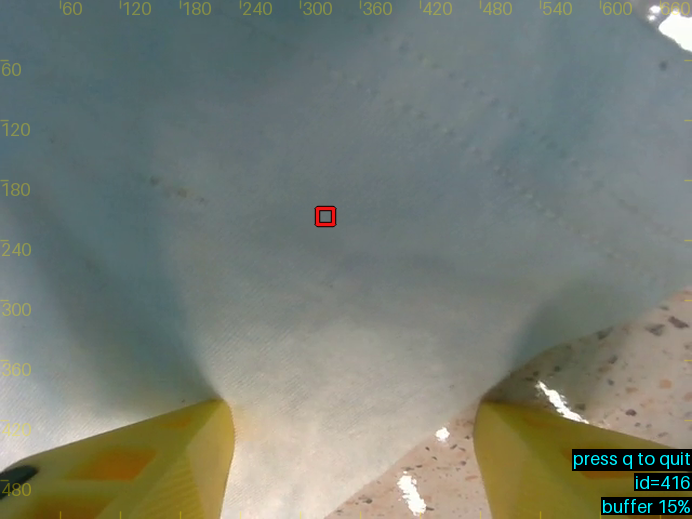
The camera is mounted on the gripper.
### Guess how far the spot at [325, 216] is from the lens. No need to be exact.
6 centimetres.

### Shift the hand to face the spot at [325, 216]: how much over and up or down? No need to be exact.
Left 0 centimetres, up 5 centimetres.

